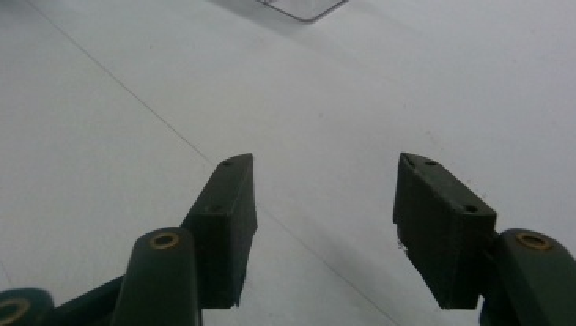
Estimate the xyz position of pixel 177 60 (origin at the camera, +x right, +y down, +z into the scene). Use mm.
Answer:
(-72, -67, 223)

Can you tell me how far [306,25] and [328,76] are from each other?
5.7cm

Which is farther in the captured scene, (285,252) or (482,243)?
(285,252)

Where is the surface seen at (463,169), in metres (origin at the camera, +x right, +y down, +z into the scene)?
(0.083, 0.003, 0.160)

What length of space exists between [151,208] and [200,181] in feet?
0.081

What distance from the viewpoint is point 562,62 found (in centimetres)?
20.2

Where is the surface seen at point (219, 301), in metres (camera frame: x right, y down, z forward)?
(-0.015, 0.030, 0.074)

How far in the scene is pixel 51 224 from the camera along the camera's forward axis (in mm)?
155

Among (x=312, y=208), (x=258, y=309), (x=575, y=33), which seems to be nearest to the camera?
(x=258, y=309)

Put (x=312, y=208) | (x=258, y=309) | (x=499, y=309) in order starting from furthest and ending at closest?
1. (x=312, y=208)
2. (x=258, y=309)
3. (x=499, y=309)

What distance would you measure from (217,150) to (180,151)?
0.020m

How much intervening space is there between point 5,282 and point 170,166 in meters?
0.079

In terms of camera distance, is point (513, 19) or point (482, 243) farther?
point (513, 19)

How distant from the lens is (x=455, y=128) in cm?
17.5

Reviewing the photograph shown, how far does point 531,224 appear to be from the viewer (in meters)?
0.141

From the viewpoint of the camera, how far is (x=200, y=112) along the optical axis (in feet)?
0.631

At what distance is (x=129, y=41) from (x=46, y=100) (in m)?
0.067

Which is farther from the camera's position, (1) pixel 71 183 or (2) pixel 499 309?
(1) pixel 71 183

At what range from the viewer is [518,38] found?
0.218 meters

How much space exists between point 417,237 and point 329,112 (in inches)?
4.35

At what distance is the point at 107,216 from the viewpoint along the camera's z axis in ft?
0.510

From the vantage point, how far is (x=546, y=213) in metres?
0.144

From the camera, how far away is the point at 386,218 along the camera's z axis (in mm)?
147
